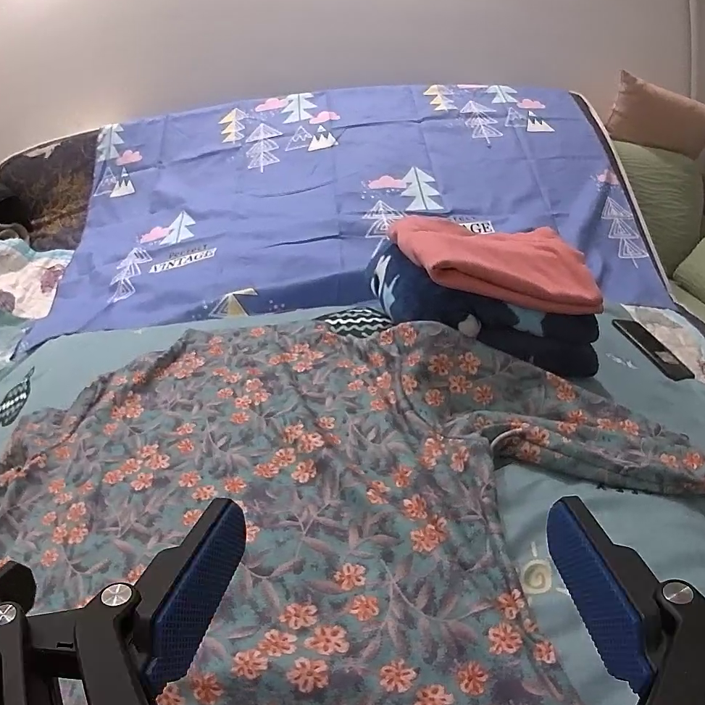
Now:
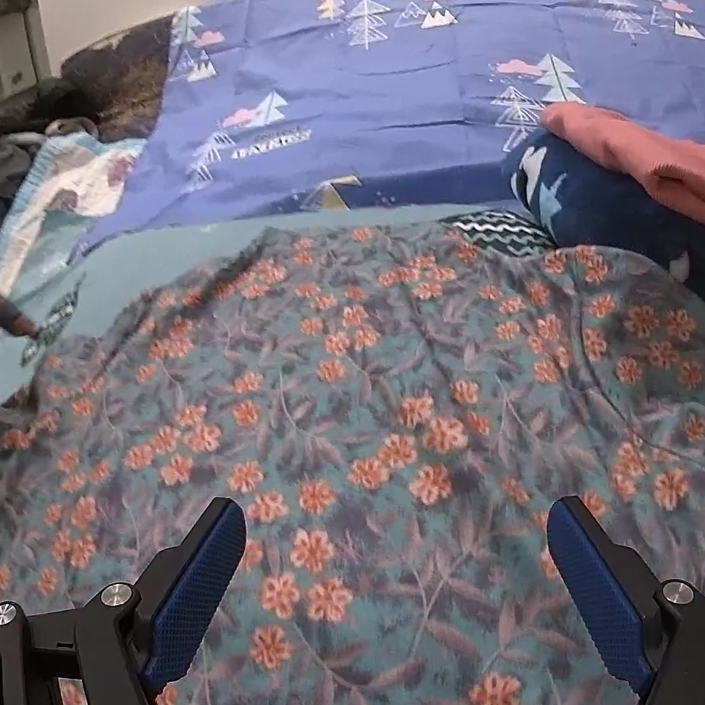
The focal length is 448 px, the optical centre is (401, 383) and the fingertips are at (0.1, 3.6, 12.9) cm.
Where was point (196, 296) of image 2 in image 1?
[142, 377]
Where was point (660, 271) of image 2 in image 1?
[450, 330]
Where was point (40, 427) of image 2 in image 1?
[32, 463]
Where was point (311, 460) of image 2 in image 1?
[231, 466]
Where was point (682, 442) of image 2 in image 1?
[468, 432]
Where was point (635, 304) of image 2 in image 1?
[434, 354]
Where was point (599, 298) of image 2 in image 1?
[411, 354]
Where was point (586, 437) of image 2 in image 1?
[402, 437]
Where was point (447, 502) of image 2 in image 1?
[314, 480]
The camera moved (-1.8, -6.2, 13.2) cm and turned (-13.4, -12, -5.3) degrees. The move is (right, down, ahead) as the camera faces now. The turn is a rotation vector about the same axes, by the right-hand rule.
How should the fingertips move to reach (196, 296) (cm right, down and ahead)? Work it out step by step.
Same point in image 1: (142, 377)
Lens distortion: too large to triangulate
Depth by eye ≈ 31.6 cm
Right of the camera ≈ -15.8 cm
Down from the camera ≈ -6.7 cm
From the fingertips = (right, down, depth) - fingertips = (-15.8, -6.7, 31.6) - (0.1, 3.6, 12.9) = (-15.9, -10.3, 18.7) cm
Between the fingers? no
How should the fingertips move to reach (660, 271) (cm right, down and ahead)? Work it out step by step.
Same point in image 1: (450, 330)
Lens distortion: too large to triangulate
Depth by eye ≈ 21.6 cm
Right of the camera ≈ 14.6 cm
Down from the camera ≈ -6.3 cm
From the fingertips = (right, down, depth) - fingertips = (14.6, -6.3, 21.6) - (0.1, 3.6, 12.9) = (14.5, -9.9, 8.7) cm
Between the fingers? no
